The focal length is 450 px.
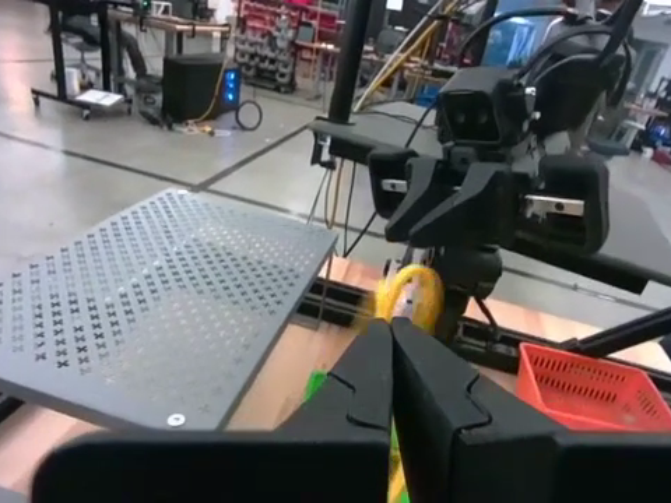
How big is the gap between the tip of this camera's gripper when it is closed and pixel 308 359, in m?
0.424

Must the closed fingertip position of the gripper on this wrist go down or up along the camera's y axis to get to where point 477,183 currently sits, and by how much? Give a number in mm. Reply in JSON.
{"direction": "up", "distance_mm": 65}

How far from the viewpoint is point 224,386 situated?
0.282 m

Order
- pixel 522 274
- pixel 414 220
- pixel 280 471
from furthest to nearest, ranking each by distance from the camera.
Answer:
pixel 522 274, pixel 414 220, pixel 280 471

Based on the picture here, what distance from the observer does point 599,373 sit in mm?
516

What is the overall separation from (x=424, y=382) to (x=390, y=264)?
637 mm

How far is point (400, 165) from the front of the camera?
37.8cm

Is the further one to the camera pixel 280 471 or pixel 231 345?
pixel 231 345

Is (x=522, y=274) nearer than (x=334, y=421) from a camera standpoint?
No

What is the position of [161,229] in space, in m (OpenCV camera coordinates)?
(-0.170, -0.021, 0.447)

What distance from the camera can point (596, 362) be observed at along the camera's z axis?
51.3 centimetres

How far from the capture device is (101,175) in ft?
9.435

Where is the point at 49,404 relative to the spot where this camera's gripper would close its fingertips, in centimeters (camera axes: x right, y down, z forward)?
(-17.6, 6.7, 15.1)

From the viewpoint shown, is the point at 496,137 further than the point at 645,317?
No

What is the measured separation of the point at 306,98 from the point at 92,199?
3.423 meters

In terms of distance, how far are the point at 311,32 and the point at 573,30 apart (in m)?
5.520

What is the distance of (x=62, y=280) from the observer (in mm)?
347

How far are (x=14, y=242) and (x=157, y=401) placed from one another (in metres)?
2.292

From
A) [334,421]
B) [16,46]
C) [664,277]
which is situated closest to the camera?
[334,421]

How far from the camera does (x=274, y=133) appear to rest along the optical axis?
4252 mm

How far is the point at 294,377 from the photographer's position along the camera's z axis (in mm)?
488

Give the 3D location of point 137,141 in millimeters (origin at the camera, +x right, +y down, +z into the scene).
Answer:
(-1516, -842, 3513)

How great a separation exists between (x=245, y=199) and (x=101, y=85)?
7.571 feet

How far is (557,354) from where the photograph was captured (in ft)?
1.692

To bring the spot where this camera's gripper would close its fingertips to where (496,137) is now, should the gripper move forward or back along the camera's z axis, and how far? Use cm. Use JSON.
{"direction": "forward", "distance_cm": 20.4}

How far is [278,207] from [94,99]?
7.066ft

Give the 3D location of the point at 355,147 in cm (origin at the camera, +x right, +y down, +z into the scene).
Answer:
(4.2, -21.3, 92.7)
